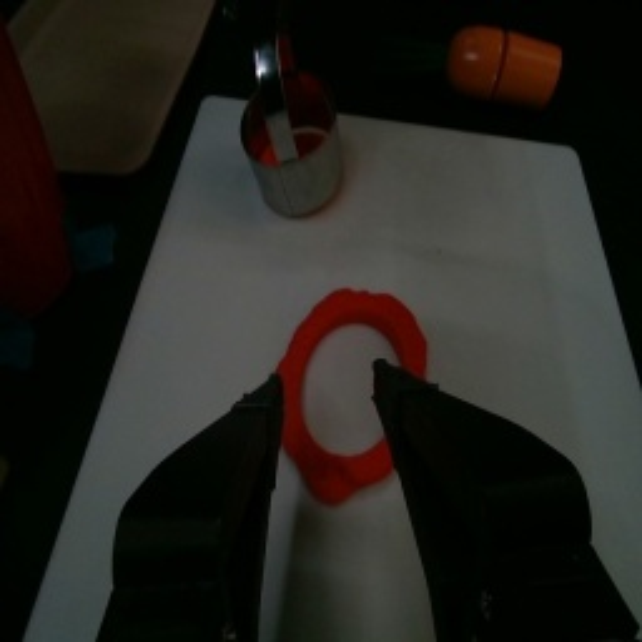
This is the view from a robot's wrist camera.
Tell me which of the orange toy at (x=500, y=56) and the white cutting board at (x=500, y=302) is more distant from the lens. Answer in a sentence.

I'd go with the orange toy.

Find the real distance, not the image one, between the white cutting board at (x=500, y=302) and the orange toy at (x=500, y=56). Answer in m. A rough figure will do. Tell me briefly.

~0.13 m

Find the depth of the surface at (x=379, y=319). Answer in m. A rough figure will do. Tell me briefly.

Depth: 0.19 m.

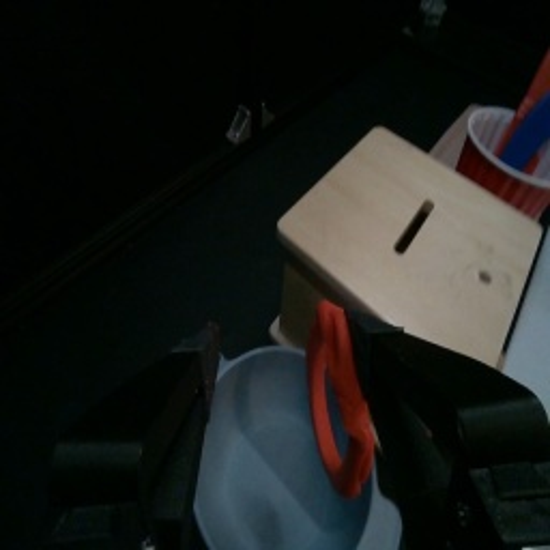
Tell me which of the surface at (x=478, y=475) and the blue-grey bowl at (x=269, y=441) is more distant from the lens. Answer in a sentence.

I'd go with the blue-grey bowl at (x=269, y=441).

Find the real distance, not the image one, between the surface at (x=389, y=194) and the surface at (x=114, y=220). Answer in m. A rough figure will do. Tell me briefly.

~0.32 m

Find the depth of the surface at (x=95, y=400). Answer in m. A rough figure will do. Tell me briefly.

Depth: 0.31 m.

